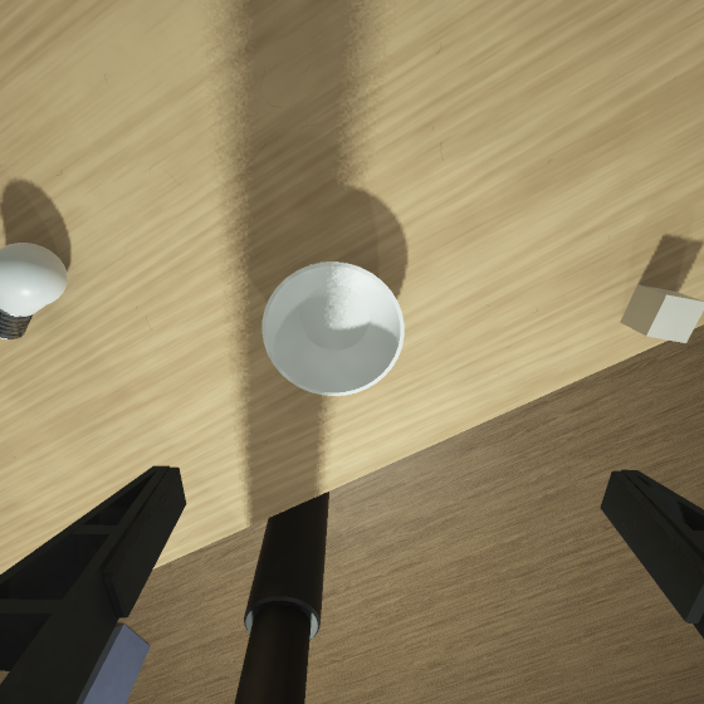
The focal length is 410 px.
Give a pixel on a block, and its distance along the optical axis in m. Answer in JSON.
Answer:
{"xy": [663, 313], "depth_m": 0.314}

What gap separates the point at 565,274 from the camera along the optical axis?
13.26 inches

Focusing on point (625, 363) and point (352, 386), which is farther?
point (625, 363)

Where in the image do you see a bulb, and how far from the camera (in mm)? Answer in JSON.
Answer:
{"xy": [27, 286], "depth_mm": 294}

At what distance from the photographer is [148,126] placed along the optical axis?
0.965 ft

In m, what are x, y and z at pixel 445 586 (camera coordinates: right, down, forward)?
(0.325, 0.814, 1.412)

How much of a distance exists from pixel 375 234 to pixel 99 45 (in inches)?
8.90

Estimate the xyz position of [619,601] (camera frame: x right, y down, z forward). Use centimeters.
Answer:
(94.9, 88.6, 144.4)

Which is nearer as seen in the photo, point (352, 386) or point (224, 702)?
point (352, 386)

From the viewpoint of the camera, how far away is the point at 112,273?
33.5 cm

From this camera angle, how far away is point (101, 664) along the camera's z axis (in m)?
1.36

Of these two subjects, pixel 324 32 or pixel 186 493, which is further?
pixel 186 493

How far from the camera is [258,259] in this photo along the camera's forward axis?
0.33 m

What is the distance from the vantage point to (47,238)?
0.32 metres

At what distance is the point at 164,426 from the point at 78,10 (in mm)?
323

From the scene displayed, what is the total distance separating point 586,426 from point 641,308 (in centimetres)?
96.8

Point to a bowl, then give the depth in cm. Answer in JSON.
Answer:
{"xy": [333, 328], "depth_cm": 35.0}

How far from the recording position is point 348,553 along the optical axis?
135.1 cm

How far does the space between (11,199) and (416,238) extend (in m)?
0.32

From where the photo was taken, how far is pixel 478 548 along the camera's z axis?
4.407 feet
